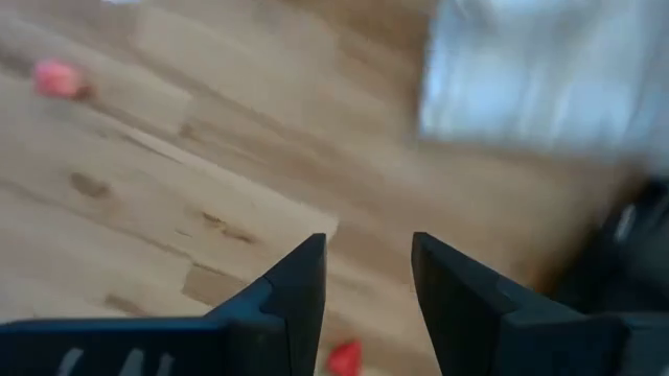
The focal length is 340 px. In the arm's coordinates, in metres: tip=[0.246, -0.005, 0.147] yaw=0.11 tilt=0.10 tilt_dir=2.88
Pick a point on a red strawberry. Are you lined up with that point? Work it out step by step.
Red strawberry: at (345, 359)
Going straight down, the gripper lands at: (371, 148)
Error right in the picture ≈ -0.017 m
Error up in the picture ≈ -0.196 m
Picture right, in the arm's axes = (cos(yaw), sin(yaw)) = (cos(0.11), sin(0.11)) = (0.994, 0.110)
Picture up, in the arm's axes = (-sin(yaw), cos(yaw)) = (-0.110, 0.994)
Move = error right × picture right + error up × picture up = -0.017 × (0.994, 0.110) + (-0.196) × (-0.110, 0.994) = (0.005, -0.197) m
Target = tip + move = (0.246, -0.005) + (0.005, -0.197) = (0.251, -0.202) m
Distance to move = √(0.005² + (-0.197)²) = 0.197 m
Lined up (within 0.02 m)? 0.197 ≥ 0.02, so no
